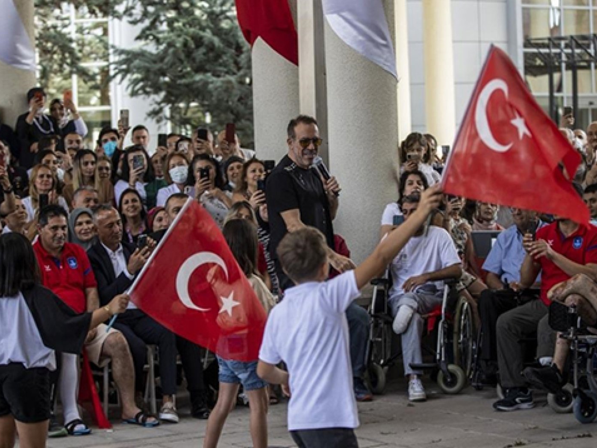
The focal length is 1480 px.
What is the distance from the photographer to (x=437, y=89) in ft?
104

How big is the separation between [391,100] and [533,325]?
2809 millimetres

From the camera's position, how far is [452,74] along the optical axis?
32.2m

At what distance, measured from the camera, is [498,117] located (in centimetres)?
708

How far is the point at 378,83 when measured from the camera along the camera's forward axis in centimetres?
1354

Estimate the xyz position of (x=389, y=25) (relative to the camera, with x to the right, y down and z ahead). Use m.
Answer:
(0.84, -1.85, 13.73)

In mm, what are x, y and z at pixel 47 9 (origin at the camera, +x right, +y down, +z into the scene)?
(-6201, -5309, 36366)

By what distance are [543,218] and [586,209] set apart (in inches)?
216

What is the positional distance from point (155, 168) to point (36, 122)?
149 cm

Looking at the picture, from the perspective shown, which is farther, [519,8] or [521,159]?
[519,8]

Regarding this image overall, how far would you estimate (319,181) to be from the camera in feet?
37.5

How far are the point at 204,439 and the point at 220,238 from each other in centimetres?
132

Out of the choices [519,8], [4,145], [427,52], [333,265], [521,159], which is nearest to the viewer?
[521,159]

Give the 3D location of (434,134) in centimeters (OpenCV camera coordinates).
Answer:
(291, -192, 3159)

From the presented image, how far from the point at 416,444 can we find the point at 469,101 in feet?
12.5

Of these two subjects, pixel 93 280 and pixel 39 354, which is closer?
pixel 39 354

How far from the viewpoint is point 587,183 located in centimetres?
1486

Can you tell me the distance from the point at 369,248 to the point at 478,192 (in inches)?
262

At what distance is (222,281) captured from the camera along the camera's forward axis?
859 centimetres

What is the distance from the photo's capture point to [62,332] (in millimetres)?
8136

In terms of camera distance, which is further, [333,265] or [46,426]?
[333,265]

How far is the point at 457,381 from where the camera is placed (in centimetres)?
1250

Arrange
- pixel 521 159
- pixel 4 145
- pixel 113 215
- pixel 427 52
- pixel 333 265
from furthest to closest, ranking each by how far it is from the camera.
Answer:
pixel 427 52
pixel 4 145
pixel 113 215
pixel 333 265
pixel 521 159
